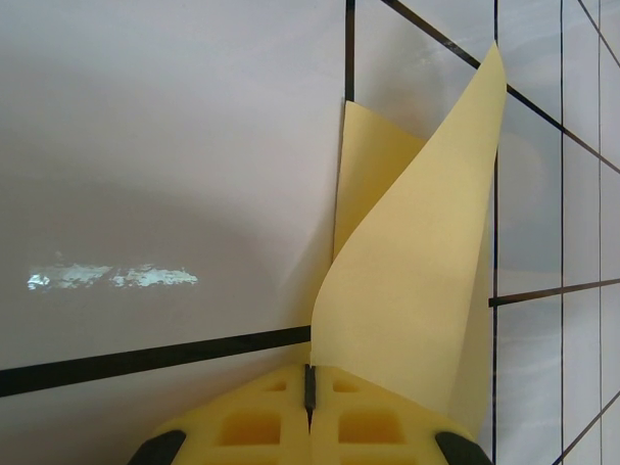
The paper at (419, 278) sits 130 mm from the camera.
The picture puts the spot at pixel (298, 123) at a depth of 100 mm.
Relative to the camera, the spot at pixel (439, 20) sits at a depth of 149 mm.
The distance separating the paper at (419, 278) and the spot at pixel (192, 44) is roughly 93 mm.
The spot at pixel (192, 44) has a depth from the camera of 81 mm.
The distance between the lens and the spot at pixel (387, 97) is 126 mm.
The spot at pixel (576, 131) and the spot at pixel (298, 123) sit about 260 mm from each other.
